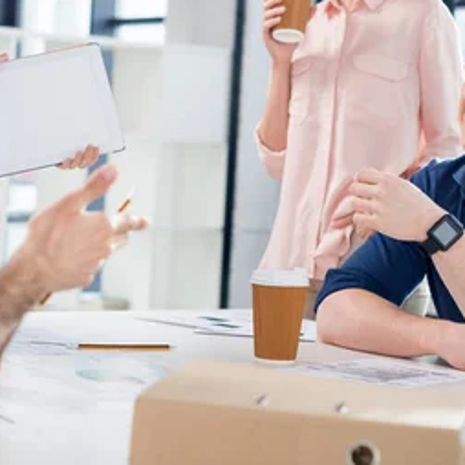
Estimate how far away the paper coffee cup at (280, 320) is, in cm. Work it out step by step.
Endpoints: (280, 269), (278, 362)
Real span ≈ 13.1 cm
Apparent span = sqrt((280 - 278)^2 + (362 - 269)^2) = 93 px
Focal length ≈ 1250 px
Distance from the camera = focal length * real span / apparent span = 1250 * 13.1 / 93 = 176.1 cm
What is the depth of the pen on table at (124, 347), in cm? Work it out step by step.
Endpoints: (77, 347), (171, 347)
Real span ≈ 13.7 cm
Apparent span = 171 - 77 = 94 px
Distance from the camera = focal length * real span / apparent span = 1250 * 13.7 / 94 = 182.2 cm
